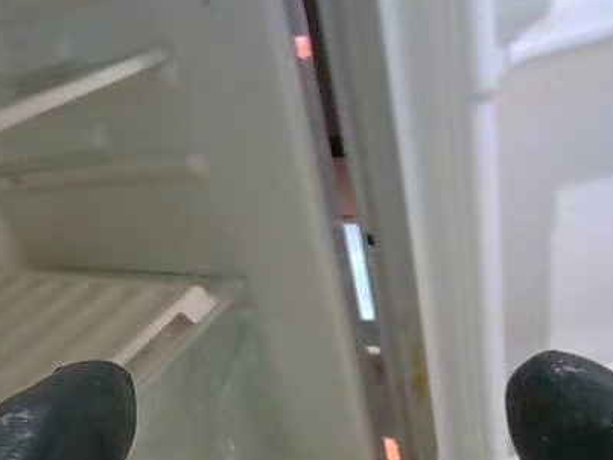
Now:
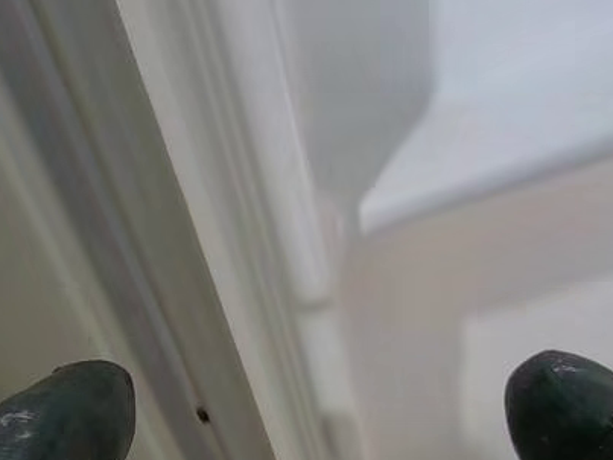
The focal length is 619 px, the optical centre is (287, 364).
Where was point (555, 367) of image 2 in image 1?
on the gripper
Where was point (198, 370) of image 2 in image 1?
[374, 202]
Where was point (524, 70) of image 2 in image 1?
out of view
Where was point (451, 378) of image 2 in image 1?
[547, 231]
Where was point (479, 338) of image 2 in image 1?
[571, 199]
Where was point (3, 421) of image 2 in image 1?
on the gripper
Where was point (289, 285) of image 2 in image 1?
[473, 82]
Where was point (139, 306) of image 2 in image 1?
[340, 153]
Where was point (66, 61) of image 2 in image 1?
out of view
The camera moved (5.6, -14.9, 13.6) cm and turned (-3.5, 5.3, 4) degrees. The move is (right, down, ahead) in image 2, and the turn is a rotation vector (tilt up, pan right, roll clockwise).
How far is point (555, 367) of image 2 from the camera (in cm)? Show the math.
In image 1: it moves with the camera, so can't triangulate
Estimated depth ≈ 8.9 cm
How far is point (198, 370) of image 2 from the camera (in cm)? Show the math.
In image 1: (374, 202)
Lens distortion: small
Corrected for the turn = (374, 202) rotated by (3.5, -5.3, -4) degrees = (304, 159)
Disparity in y = 159 − 370 = -211 px
Pixels from centre = 159 − 364 = -205 px
Depth = (focal length × move down − pixels from centre × move ahead) ÷ disparity = (619 × (-14.9) − (-205) × 13.6) ÷ (-211) = (-9223.1 − (-2788)) ÷ (-211) = -6435.1 ÷ (-211) = 30.5 cm
